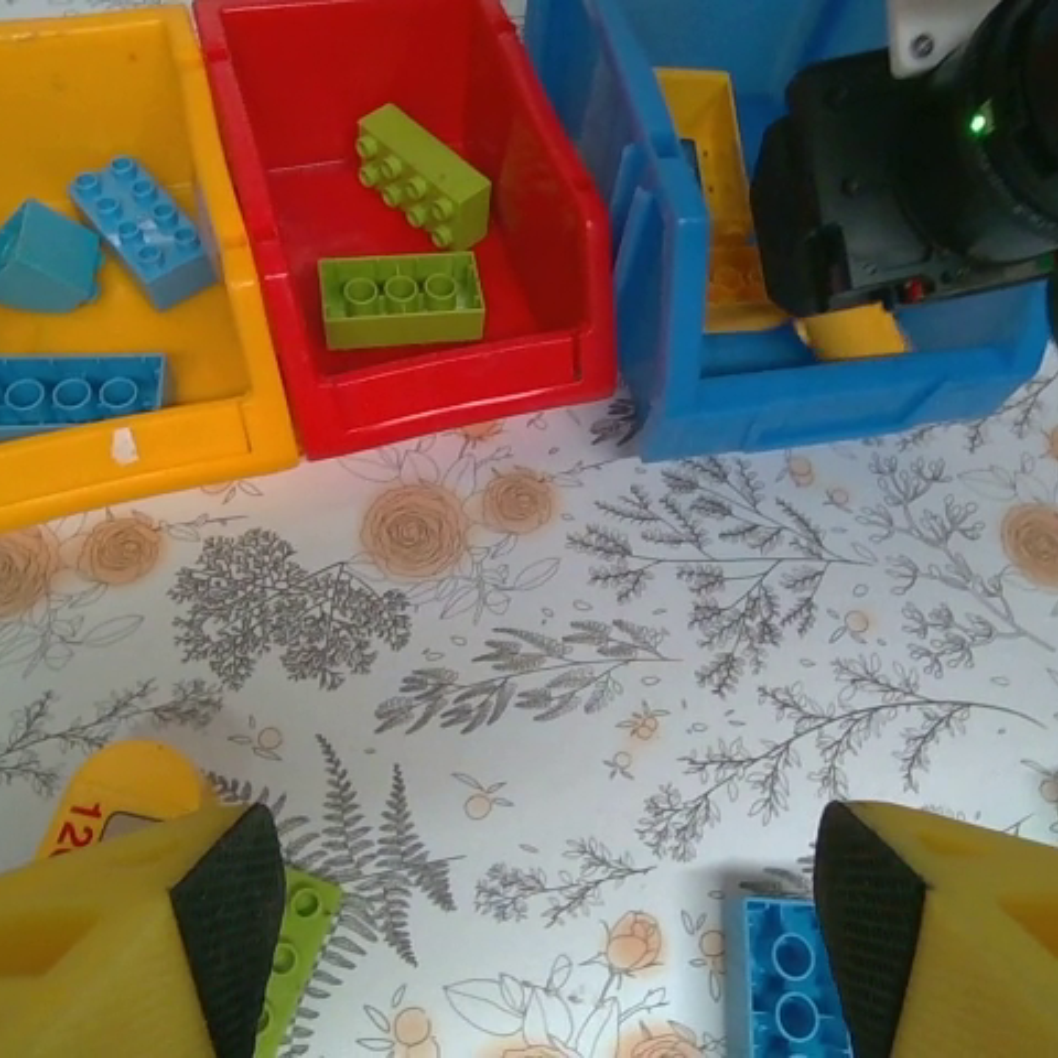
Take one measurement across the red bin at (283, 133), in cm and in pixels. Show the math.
Physical span ≈ 12.1 cm
Opposite edges: (248, 233), (579, 160)
Span in pixels = √((579 − 248)² + (233 − 160)²) = 339 px
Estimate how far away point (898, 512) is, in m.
0.354
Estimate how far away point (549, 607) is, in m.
0.319
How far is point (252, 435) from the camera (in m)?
0.293
